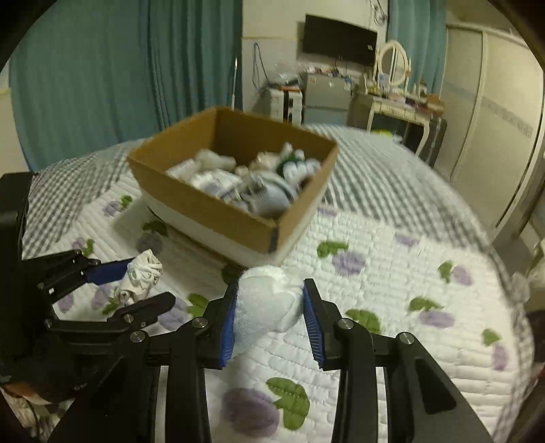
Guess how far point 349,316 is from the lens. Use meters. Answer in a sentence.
From the lens, point 349,316 is about 0.195 meters away.
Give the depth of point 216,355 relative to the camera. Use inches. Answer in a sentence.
Point 216,355 is at a depth of 2.4 inches.
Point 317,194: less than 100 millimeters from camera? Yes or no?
no
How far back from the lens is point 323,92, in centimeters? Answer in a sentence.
From where the picture was taken, point 323,92 is about 140.5 centimeters away.
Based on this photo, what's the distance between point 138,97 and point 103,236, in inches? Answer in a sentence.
Measured point to point, point 138,97 and point 103,236 are 72.6 inches apart.
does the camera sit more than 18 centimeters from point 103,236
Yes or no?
yes
